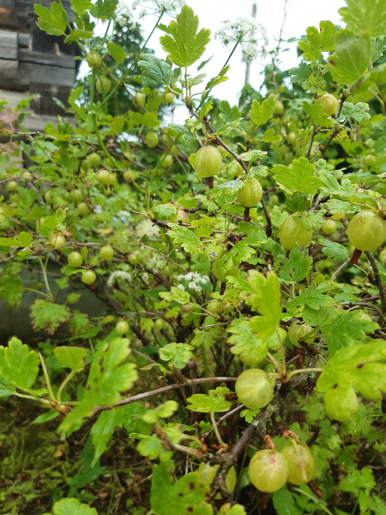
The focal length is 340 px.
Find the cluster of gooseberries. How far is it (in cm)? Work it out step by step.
Pixel: (281, 464)
Edges: (249, 477), (311, 453)
Size in pixels = √((311 − 249)² + (477 − 453)²) = 66 px
Real size ≈ 2.6 cm
Distance from the camera = focal length × real size ÷ size in pixels = 340 × 2.6 ÷ 66 = 13.4 cm
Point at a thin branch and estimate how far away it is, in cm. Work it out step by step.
Pixel: (162, 391)
Edges: (93, 411), (236, 377)
Size in pixels = √((236 − 93)² + (411 − 377)²) = 147 px
Real size ≈ 6.1 cm
Distance from the camera = focal length × real size ÷ size in pixels = 340 × 6.1 ÷ 147 = 14.1 cm
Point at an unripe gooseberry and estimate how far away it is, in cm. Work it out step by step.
Pixel: (298, 462)
Edges: (292, 438), (304, 483)
Size in pixels = √((304 − 292)² + (483 − 438)²) = 47 px
Real size ≈ 2.0 cm
Distance from the camera = focal length × real size ÷ size in pixels = 340 × 2.0 ÷ 47 = 14.5 cm
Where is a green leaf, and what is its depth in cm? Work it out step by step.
Pixel: (103, 381)
Edges: (67, 432), (128, 341)
Size in pixels = √((128 − 67)² + (432 − 341)²) = 110 px
Real size ≈ 3.9 cm
Distance from the camera = focal length × real size ÷ size in pixels = 340 × 3.9 ÷ 110 = 12.1 cm
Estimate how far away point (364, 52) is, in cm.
11.8
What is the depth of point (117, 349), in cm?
12.4
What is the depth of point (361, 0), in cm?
11.8
